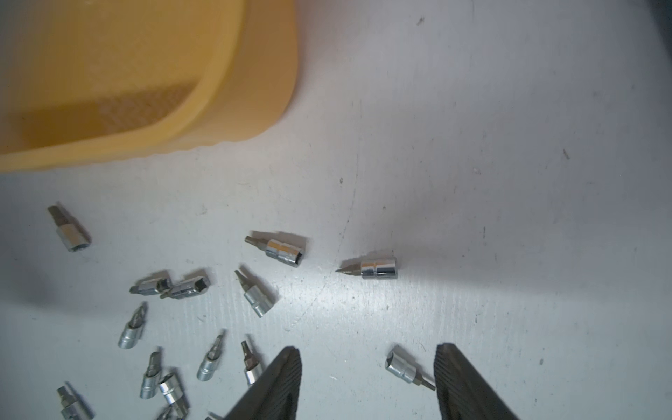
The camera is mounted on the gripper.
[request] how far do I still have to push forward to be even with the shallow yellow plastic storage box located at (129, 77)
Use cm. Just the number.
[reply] 10.1
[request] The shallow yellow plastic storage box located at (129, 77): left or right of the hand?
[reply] left
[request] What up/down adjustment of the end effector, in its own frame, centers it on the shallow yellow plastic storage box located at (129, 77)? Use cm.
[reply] up: 9.4
